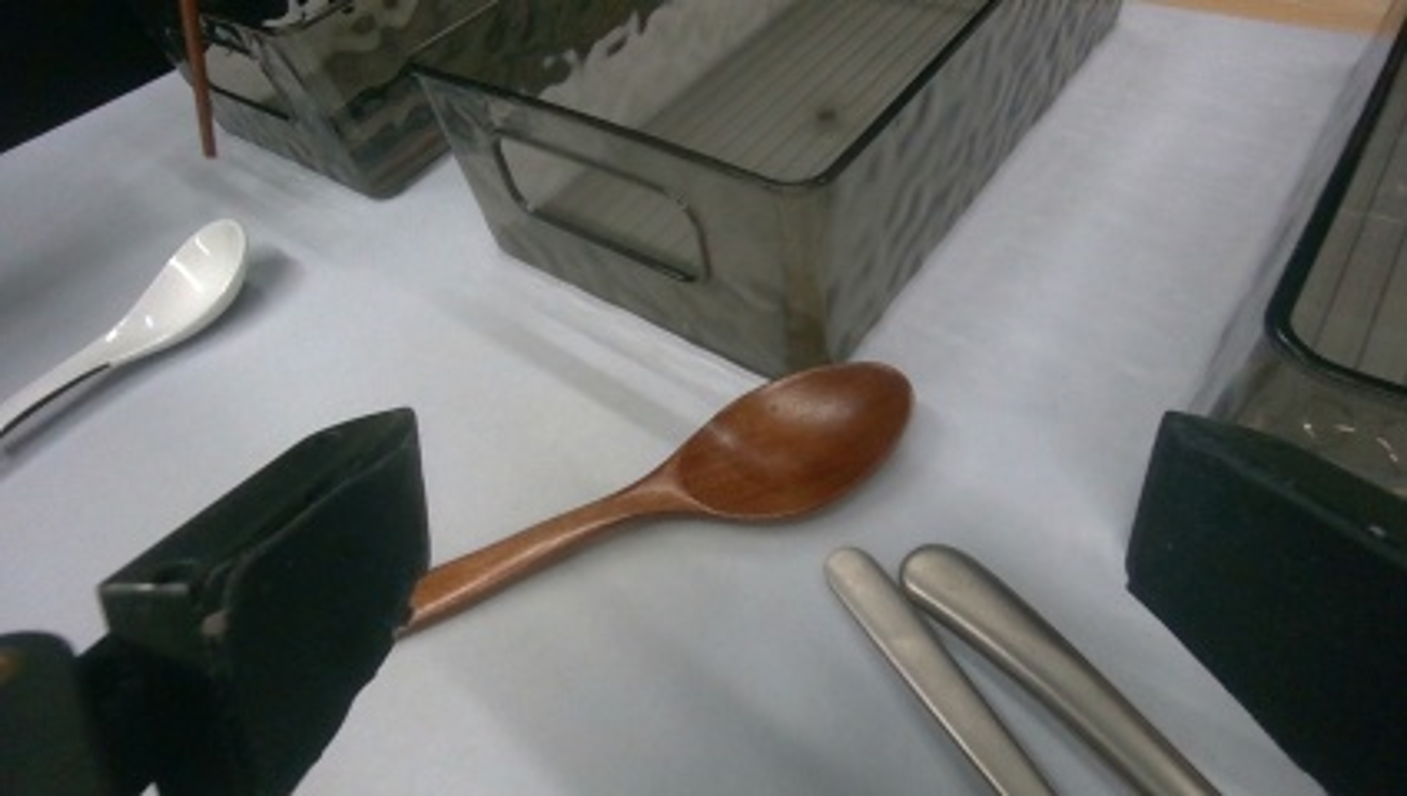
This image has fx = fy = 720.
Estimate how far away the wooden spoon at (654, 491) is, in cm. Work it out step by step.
Actual span ≈ 12.7 cm
Endpoints: (456, 558), (909, 407)
Apparent span = sqrt((909 - 456)^2 + (558 - 407)^2) = 478 px
Distance from the camera = focal length * actual span / apparent span = 720 * 12.7 / 478 = 19.1 cm
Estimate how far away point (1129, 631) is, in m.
0.163
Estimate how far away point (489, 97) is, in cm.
20.8
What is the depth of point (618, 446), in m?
0.216
